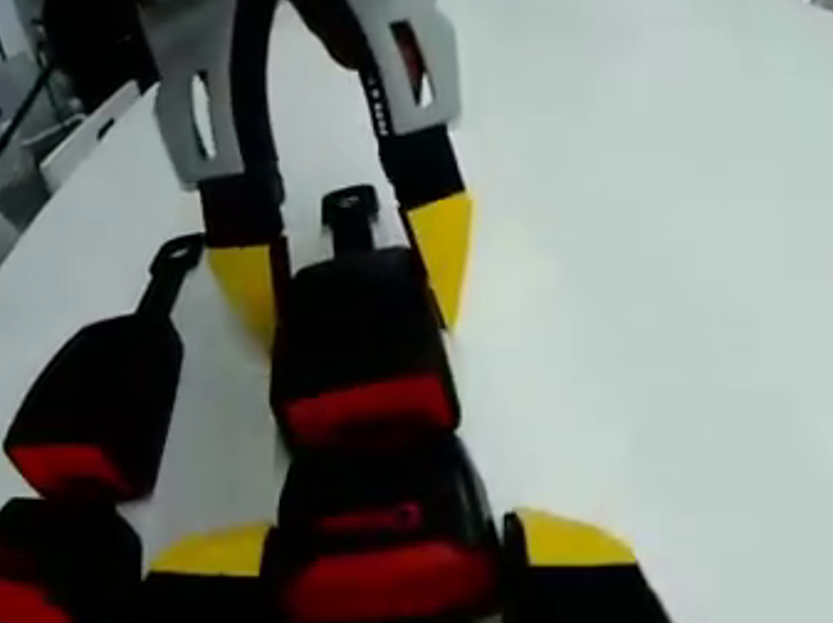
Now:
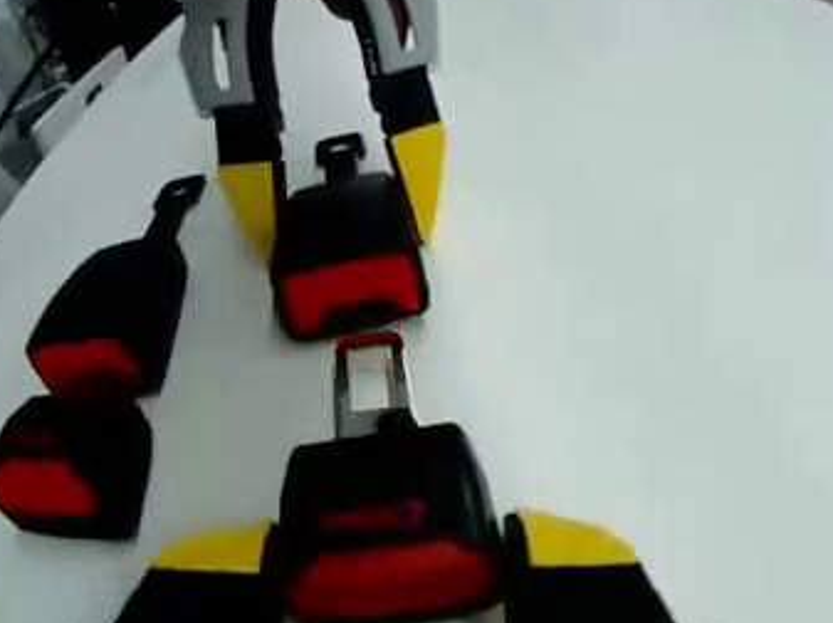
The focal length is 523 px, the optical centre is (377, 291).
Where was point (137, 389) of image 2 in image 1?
[121, 496]
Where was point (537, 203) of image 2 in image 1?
[570, 273]
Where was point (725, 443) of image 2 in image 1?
[775, 560]
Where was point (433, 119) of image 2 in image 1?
[456, 188]
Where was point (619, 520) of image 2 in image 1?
out of view
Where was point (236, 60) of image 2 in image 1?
[221, 121]
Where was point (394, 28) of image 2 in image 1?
[406, 78]
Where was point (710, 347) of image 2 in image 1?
[762, 445]
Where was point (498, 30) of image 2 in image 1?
[519, 65]
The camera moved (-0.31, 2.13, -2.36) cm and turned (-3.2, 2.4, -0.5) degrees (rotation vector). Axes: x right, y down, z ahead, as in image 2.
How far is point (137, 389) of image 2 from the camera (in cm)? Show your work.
Match in image 1: (121, 496)
Lens distortion: too large to triangulate
Depth ≈ 16.3 cm
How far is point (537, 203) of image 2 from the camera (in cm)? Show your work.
Match in image 1: (570, 273)
Lens distortion: too large to triangulate
Depth ≈ 22.1 cm
